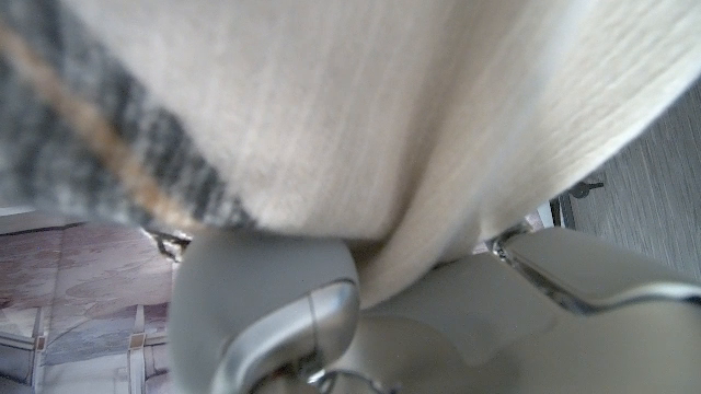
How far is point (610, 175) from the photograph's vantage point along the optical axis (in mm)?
1217

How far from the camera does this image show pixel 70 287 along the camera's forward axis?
475 millimetres

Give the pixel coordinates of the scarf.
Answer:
(362, 99)

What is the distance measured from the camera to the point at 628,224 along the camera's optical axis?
114.9cm

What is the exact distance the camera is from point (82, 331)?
1.503 feet

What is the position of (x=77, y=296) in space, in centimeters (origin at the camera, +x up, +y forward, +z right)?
(-15.5, 47.1, -53.2)

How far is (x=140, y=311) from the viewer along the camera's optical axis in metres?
0.467

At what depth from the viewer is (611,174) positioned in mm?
1212

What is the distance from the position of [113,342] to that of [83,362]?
0.186 ft

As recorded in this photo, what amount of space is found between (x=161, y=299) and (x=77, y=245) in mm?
210

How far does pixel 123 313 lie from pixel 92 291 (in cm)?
7.6

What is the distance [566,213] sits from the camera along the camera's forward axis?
146.9cm

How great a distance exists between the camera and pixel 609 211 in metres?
1.229

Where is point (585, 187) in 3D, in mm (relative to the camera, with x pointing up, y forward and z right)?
(109, 1334, 1285)
